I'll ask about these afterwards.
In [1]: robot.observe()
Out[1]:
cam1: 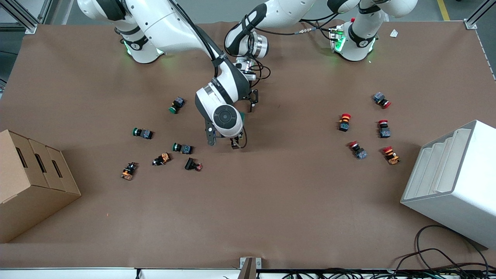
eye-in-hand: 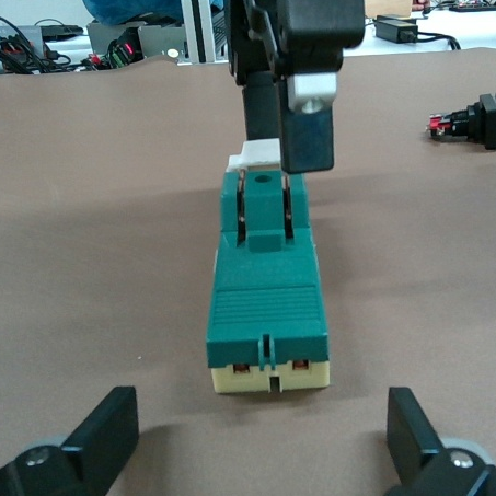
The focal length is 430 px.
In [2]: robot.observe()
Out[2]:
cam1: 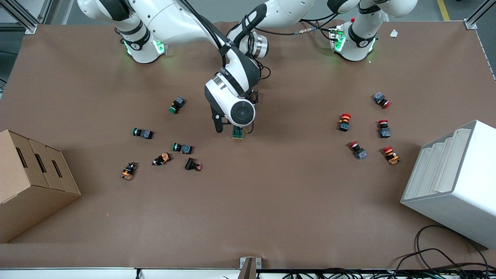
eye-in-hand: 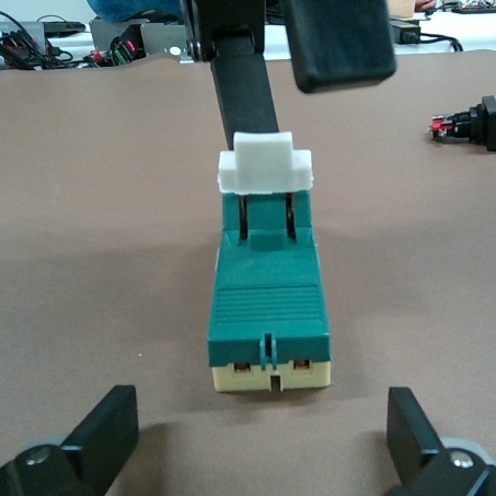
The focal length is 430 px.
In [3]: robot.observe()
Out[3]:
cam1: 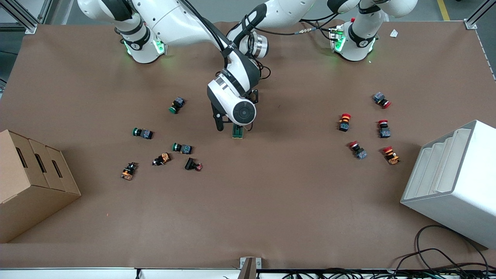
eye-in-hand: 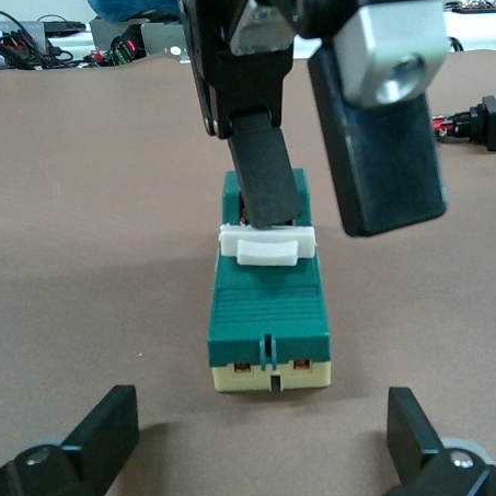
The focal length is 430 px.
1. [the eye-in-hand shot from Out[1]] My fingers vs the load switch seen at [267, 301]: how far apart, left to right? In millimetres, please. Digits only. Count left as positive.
-3
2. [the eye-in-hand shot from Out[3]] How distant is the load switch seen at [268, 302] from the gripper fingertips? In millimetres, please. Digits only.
44
